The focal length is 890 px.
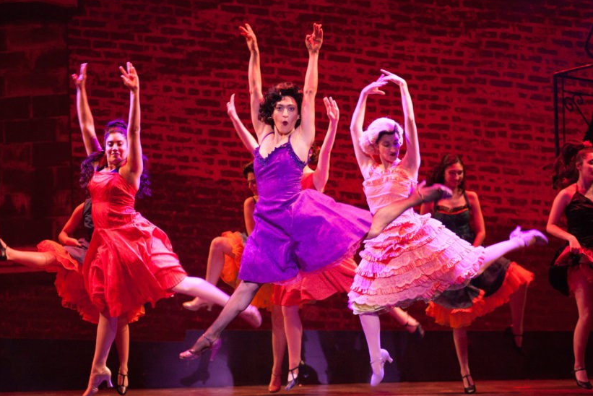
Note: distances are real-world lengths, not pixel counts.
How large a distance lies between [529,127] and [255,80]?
15.7 feet

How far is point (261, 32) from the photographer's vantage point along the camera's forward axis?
26.9 ft

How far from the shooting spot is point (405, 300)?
5.18 meters

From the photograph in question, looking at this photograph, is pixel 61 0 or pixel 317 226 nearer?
pixel 317 226

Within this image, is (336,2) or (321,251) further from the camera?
(336,2)

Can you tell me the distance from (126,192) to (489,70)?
4.53 meters

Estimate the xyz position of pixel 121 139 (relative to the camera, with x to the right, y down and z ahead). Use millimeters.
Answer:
(-1138, -383, 5822)

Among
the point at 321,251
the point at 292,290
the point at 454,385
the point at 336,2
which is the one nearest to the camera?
the point at 321,251

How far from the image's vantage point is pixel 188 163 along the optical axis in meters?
7.83

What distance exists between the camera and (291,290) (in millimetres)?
5841

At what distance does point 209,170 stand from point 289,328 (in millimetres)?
2381

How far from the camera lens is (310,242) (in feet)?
14.2

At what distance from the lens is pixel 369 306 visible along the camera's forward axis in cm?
520

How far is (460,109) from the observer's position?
871 cm

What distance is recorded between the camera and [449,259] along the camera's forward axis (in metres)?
5.23

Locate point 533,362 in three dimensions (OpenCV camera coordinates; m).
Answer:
(2.14, 1.48, 8.07)

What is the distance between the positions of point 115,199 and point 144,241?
33cm

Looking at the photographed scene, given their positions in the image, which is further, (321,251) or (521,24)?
(521,24)

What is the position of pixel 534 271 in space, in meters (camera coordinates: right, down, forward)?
(2.31, 0.71, 8.71)

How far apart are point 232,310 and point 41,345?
11.0 feet

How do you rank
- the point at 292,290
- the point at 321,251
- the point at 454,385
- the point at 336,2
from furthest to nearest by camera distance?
the point at 336,2 > the point at 454,385 > the point at 292,290 > the point at 321,251

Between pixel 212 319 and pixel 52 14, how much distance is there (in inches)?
116

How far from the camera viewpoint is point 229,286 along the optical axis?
7988 mm
